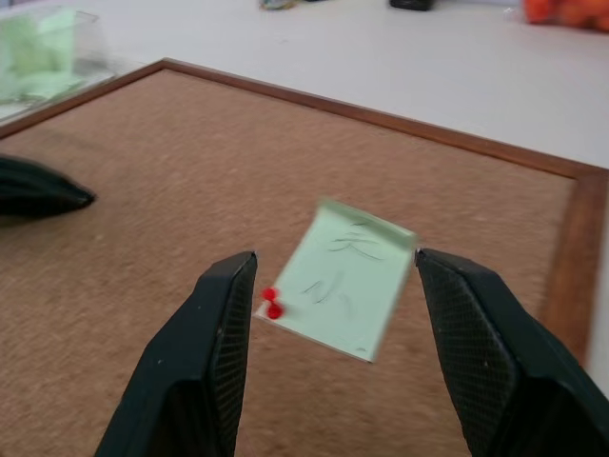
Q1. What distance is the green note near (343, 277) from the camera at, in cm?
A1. Somewhere near 17 centimetres.

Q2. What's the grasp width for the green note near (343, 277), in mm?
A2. About 53 millimetres across.

